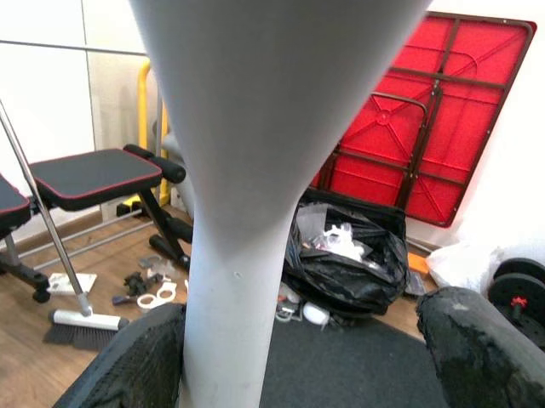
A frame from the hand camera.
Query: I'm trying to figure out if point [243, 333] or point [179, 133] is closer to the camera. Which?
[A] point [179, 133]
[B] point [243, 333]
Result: A
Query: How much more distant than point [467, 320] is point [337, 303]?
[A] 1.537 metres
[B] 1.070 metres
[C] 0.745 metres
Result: B
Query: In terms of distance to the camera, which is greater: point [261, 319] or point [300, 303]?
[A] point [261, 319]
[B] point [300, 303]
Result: B
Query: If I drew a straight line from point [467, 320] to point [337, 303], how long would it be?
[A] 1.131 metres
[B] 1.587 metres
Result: A
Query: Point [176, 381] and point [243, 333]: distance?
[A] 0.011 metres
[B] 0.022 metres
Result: B
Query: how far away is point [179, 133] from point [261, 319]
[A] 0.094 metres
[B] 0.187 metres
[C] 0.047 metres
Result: C
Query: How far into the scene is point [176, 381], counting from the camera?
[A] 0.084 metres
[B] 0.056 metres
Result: A
